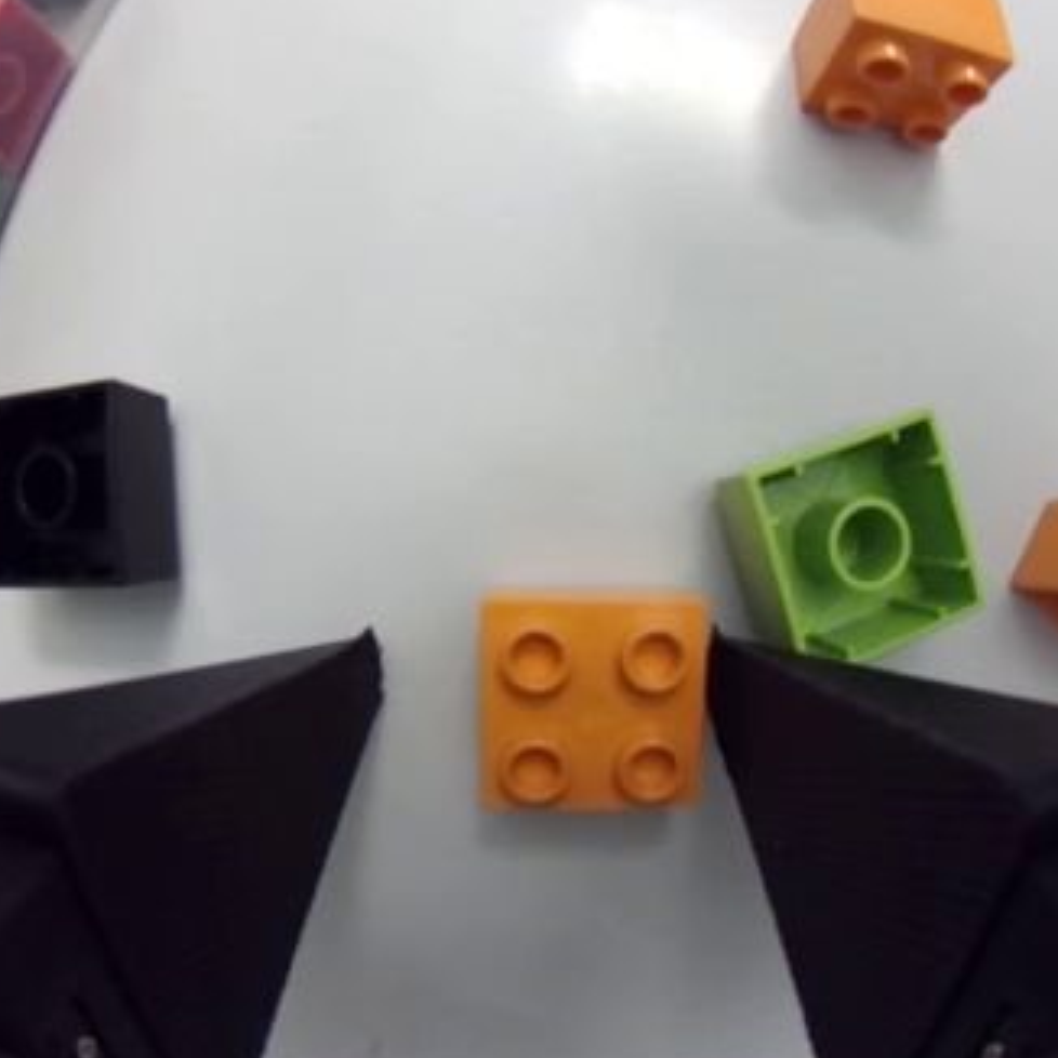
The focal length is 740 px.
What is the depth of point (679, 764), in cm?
9.5
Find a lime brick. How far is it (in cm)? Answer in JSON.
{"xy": [861, 540], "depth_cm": 10.5}
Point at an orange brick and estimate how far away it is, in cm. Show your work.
Pixel: (595, 702)
Edges: (481, 701), (702, 701)
Span in the image = 702 − 481 = 221 px
Physical span ≈ 3.1 cm
Depth = focal length × physical span ÷ span in the image = 740 × 3.1 ÷ 221 = 10.4 cm
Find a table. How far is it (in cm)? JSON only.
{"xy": [442, 225], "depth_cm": 12.2}
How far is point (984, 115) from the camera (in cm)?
12.4
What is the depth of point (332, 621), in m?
0.117
